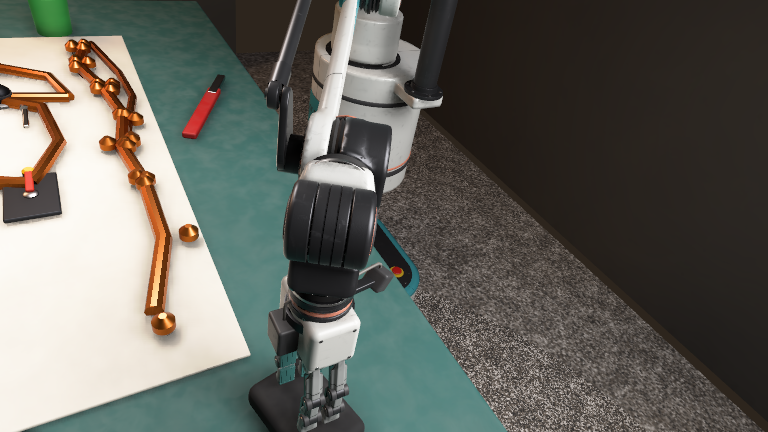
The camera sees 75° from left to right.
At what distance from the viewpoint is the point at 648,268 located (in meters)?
1.99

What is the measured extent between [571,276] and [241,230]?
1.65 m

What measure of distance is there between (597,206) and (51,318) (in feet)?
6.57

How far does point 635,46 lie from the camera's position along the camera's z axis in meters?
1.86

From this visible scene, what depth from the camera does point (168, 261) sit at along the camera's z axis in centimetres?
76.0

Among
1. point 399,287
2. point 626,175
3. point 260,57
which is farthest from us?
point 260,57

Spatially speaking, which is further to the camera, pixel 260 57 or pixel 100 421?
pixel 260 57

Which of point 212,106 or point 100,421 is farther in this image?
point 212,106

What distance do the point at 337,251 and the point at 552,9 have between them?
209.8 centimetres

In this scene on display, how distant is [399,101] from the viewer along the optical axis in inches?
47.08

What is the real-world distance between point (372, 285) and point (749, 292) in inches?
66.71

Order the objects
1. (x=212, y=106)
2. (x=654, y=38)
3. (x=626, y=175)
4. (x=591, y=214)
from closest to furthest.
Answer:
(x=212, y=106)
(x=654, y=38)
(x=626, y=175)
(x=591, y=214)

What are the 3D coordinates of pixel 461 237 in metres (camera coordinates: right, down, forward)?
(0.338, 0.094, 2.200)

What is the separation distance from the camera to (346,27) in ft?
1.97

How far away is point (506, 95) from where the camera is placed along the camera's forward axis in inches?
97.23

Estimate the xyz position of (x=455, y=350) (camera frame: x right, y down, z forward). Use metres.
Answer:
(0.244, 0.460, 1.721)

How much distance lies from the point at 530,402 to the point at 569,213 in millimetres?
972

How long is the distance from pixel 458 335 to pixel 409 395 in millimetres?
1137

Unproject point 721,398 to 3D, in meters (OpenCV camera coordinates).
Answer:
(1.179, 0.638, 1.760)

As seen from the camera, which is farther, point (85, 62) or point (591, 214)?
point (591, 214)

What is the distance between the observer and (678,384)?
5.824ft

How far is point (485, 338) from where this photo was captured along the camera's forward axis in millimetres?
1785

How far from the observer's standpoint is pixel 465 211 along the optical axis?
2.35 meters
